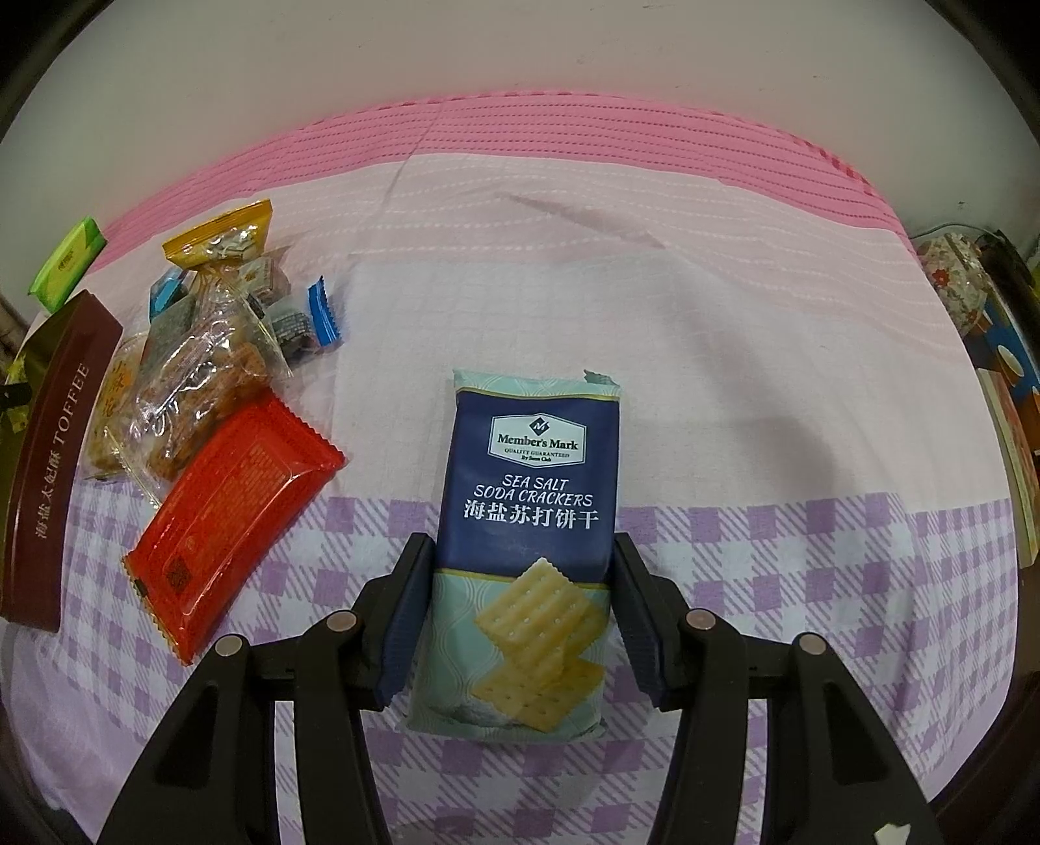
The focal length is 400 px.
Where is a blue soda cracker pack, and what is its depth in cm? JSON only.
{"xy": [511, 661], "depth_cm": 9.5}
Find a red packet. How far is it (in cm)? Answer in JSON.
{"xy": [265, 465], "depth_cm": 12.9}
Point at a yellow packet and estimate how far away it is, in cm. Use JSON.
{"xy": [236, 236], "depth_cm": 15.8}
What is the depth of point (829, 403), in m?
0.15
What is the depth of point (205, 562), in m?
0.11
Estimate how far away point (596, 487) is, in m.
0.12
